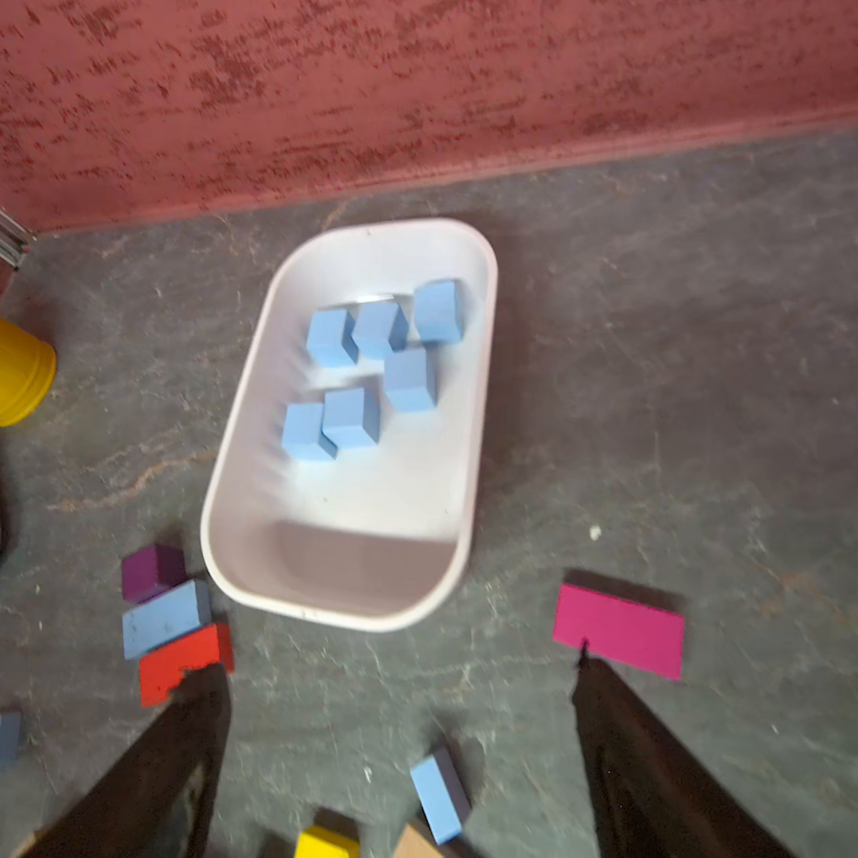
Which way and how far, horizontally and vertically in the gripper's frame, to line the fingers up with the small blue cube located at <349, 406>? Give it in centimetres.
To center the small blue cube located at <349, 406> on the tool axis, the gripper moves 3.4 cm to the left and 5.1 cm down.
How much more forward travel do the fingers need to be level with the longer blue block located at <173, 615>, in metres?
Around 0.175 m forward.
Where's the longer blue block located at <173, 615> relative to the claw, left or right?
I'm going with left.
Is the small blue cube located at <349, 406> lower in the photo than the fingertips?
No.
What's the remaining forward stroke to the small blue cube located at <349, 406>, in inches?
Roughly 9.3 in.
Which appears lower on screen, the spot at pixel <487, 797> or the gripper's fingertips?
In the camera image, the spot at pixel <487, 797> appears lower than the gripper's fingertips.
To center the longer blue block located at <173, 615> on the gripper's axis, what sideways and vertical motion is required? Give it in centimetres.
Move 15.4 cm to the left and 17.0 cm down.
